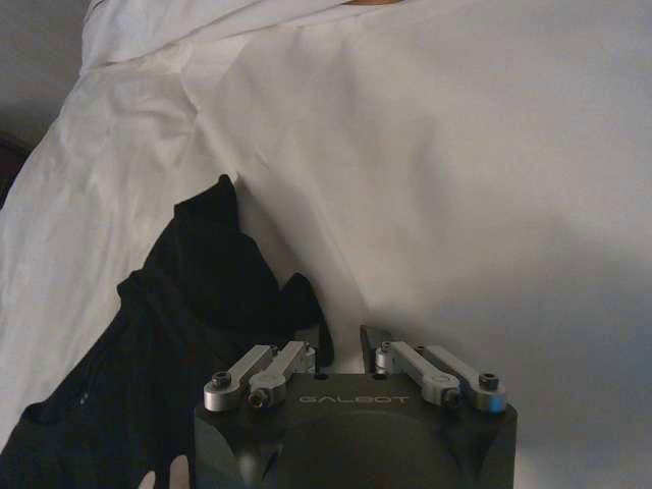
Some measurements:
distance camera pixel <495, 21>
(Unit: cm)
21.4 centimetres

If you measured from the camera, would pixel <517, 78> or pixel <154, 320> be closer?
pixel <517, 78>

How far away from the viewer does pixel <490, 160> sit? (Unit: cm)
19.8 centimetres

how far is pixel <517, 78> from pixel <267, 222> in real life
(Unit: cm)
18.4 centimetres

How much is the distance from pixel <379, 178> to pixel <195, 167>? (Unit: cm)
21.1 centimetres

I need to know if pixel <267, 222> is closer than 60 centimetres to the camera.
yep

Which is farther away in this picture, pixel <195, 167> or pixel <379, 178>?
pixel <195, 167>

